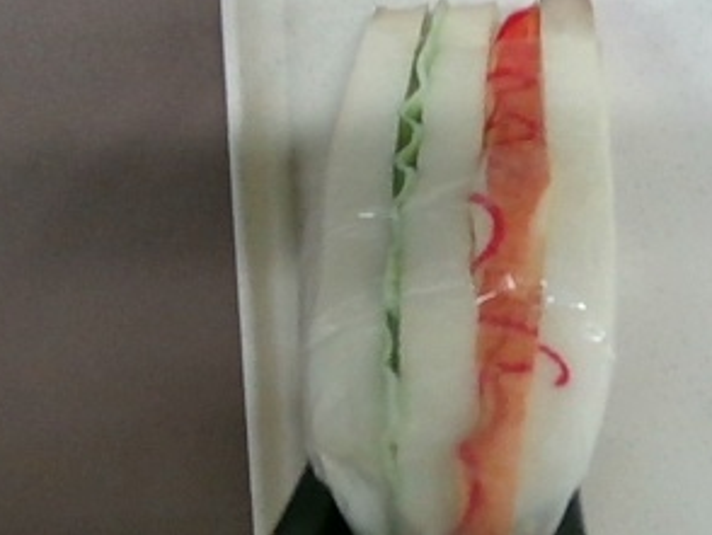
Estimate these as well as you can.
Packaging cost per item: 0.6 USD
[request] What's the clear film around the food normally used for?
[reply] It keeps food fresh and holds it together.
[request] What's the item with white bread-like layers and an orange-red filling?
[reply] A wrapped sandwich
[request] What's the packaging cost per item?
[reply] 0.6 USD
[request] the sandwich seen at x=461, y=311 or pixel x=88, y=83 nearer to camera
[reply] The sandwich seen at x=461, y=311 is in front.
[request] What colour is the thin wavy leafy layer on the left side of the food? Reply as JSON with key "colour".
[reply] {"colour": "green"}
[request] Is distance camera to pixel x=279, y=417 smaller than 50 cm? True or false?
[reply] true
